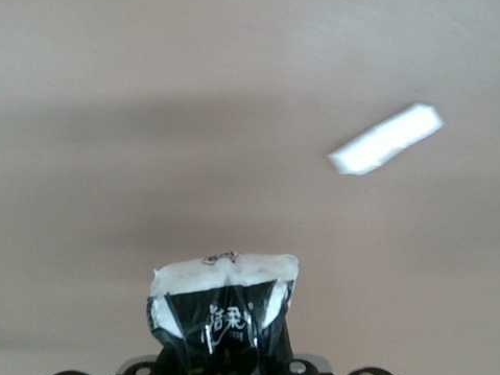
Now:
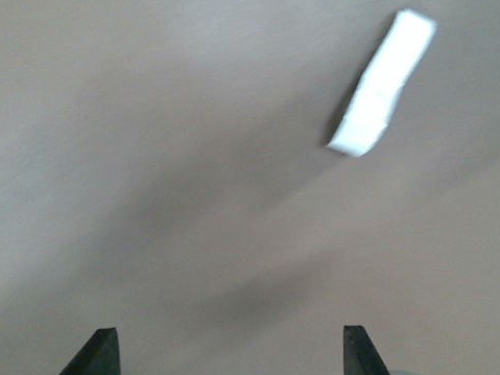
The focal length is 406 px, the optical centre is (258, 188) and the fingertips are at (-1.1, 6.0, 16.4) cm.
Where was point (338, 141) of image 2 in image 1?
[337, 156]
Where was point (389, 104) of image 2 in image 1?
[387, 153]
